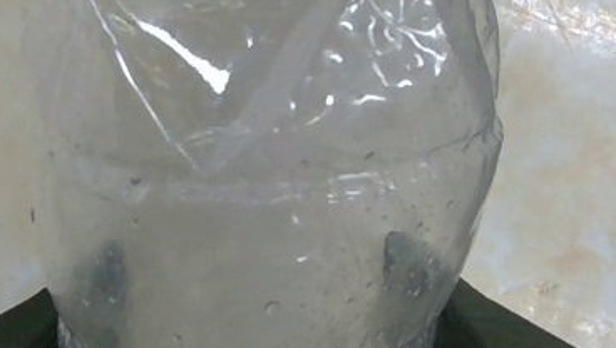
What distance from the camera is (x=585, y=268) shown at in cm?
22.7

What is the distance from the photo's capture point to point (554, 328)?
0.743 feet

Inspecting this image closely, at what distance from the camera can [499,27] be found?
0.743 ft

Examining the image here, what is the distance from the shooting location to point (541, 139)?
8.92 inches

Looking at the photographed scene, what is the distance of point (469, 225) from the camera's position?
0.748 feet

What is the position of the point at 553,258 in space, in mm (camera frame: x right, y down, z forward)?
(74, 26, 226)

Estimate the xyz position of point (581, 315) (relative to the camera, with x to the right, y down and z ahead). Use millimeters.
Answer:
(83, 43, 226)

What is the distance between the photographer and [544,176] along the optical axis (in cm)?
22.6

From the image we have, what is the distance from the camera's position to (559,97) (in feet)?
0.744

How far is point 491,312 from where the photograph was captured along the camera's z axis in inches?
4.35

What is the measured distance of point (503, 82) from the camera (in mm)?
226

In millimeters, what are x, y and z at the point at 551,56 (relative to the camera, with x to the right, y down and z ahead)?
(74, -36, 227)
